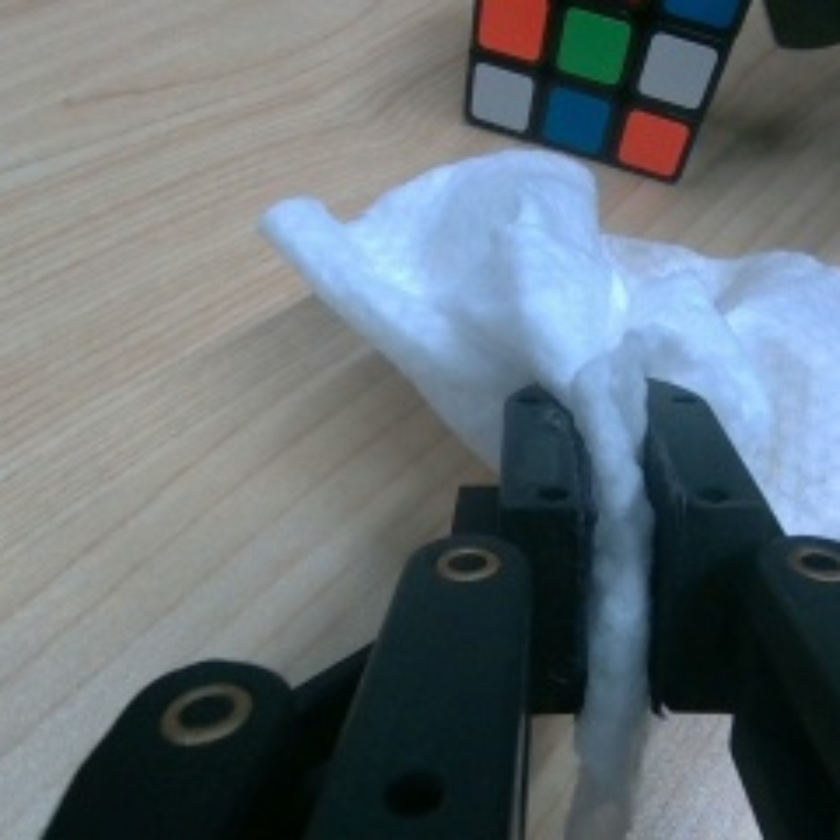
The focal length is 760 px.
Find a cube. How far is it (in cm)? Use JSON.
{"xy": [593, 71], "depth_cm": 16.9}
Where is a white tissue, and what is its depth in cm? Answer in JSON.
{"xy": [481, 278], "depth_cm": 9.8}
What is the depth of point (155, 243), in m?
0.153
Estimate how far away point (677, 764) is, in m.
0.110
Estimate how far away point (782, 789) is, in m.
0.066
